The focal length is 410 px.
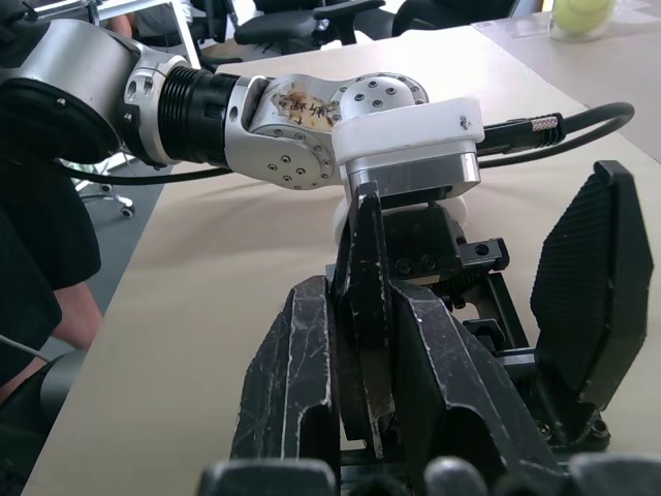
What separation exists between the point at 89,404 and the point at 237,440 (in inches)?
6.92

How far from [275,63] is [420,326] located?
549 mm

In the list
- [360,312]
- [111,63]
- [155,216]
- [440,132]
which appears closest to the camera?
[360,312]

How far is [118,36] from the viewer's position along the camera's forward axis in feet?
0.761

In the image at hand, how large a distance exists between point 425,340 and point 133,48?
24.9cm

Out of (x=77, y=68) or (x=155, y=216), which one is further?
(x=155, y=216)

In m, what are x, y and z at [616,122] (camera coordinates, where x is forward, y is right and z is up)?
(0.165, 0.117, 0.052)

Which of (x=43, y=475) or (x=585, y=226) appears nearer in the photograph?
(x=585, y=226)

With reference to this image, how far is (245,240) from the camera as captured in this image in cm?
27.1

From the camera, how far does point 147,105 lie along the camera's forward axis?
0.707 ft

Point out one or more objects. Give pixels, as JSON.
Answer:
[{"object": "person", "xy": [31, 270]}]

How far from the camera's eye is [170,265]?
0.263 metres

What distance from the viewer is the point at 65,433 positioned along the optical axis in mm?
182

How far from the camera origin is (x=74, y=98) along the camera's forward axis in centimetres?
20.9

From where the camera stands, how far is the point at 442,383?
0.061 m

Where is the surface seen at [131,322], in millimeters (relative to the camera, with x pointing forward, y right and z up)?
(228, -114, -42)

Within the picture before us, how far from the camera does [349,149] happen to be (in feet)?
0.412

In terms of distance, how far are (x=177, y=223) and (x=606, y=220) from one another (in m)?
0.277
